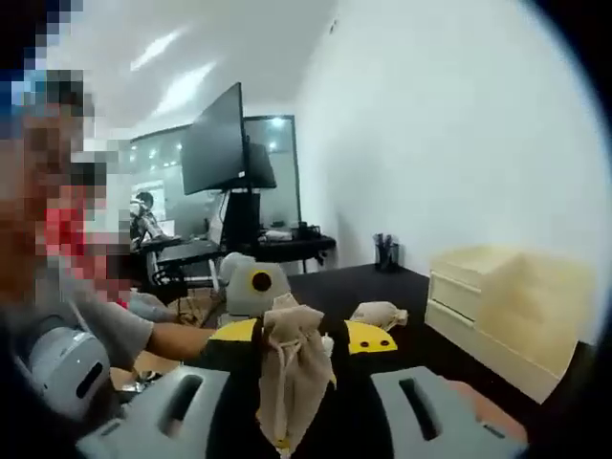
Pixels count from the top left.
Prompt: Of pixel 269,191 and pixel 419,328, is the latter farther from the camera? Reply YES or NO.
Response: NO

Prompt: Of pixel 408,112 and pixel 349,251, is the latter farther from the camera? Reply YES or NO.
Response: YES

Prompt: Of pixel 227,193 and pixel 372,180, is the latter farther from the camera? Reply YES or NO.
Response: YES

